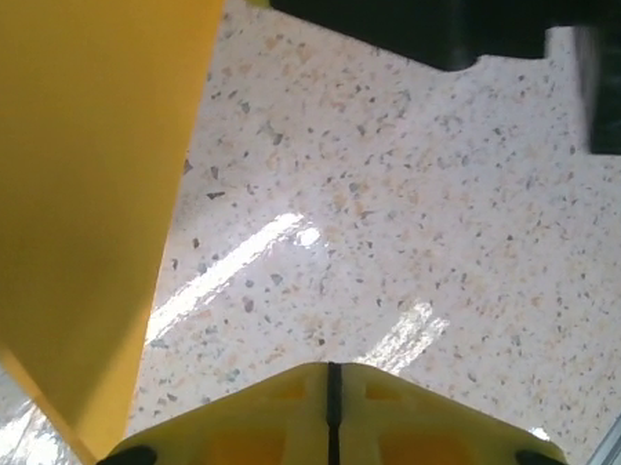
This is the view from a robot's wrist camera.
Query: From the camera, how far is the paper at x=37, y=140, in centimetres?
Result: It's 10.3 cm away.
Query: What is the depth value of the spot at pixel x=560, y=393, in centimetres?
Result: 23.7 cm from the camera.
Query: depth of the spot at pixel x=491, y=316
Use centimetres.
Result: 19.8 cm.
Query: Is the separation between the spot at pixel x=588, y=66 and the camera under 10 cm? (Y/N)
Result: Y
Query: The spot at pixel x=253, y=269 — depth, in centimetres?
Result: Somewhere near 13.8 cm.
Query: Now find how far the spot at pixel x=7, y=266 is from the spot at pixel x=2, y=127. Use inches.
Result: That's roughly 1.0 in.
